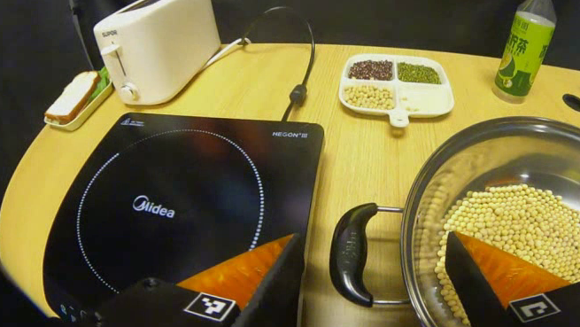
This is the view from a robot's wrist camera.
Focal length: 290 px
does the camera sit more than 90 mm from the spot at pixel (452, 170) Yes.
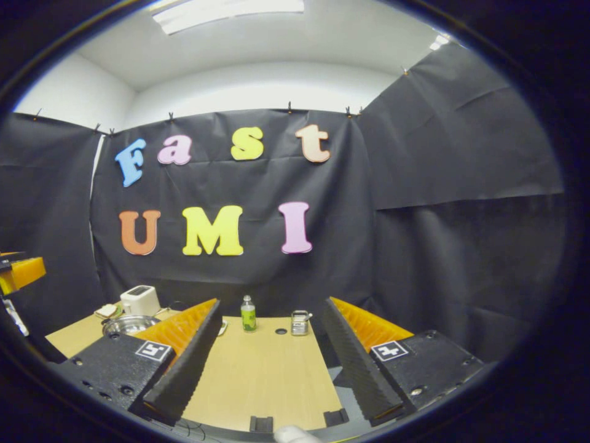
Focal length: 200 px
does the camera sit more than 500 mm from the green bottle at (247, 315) Yes.
